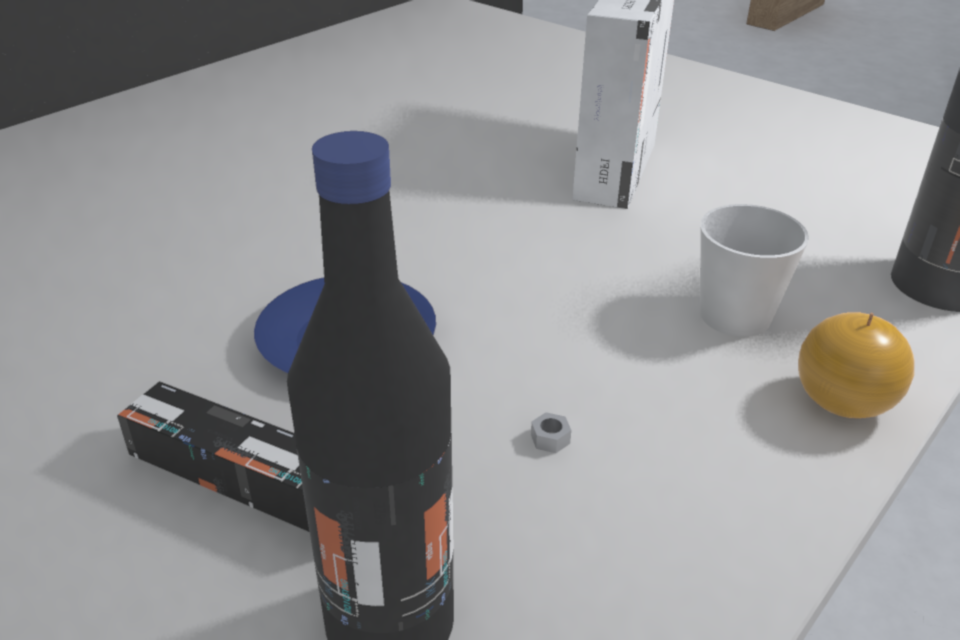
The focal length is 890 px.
The camera is separated from the box seen at <217, 450> by 0.580 m.
The distance between the lens and pixel <426, 538> is 0.441 m.
The depth of the bottle seen at <372, 417> is 0.383 m.
Of the cup seen at <744, 278> and pixel <284, 202>, the one farther from the camera is pixel <284, 202>.
The distance from the camera to pixel <355, 324> is 0.374 m.
From the viewpoint of this photo, pixel <446, 579> is 0.479 m away.
Pixel <763, 15> and pixel <309, 19> differ in depth, and the closer of them is pixel <309, 19>.
The image puts pixel <737, 78> at a depth of 1.229 m.
